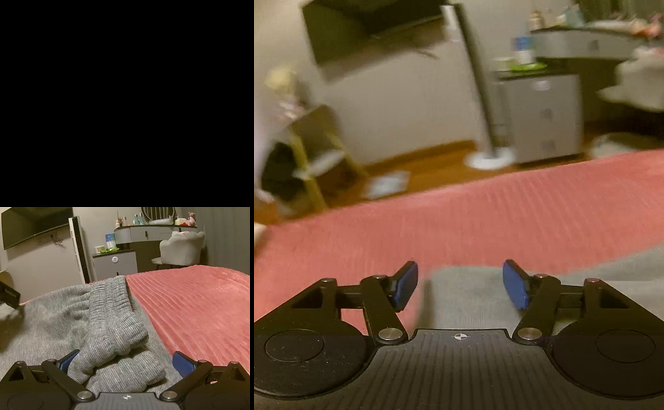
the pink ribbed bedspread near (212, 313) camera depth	0.23 m
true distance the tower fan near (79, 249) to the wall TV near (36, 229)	0.65 m
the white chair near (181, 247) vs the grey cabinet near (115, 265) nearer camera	The white chair
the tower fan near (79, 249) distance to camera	1.33 m
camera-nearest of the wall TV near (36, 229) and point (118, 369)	Point (118, 369)
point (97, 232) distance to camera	1.46 m
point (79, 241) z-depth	1.31 m
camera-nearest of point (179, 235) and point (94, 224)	Point (179, 235)
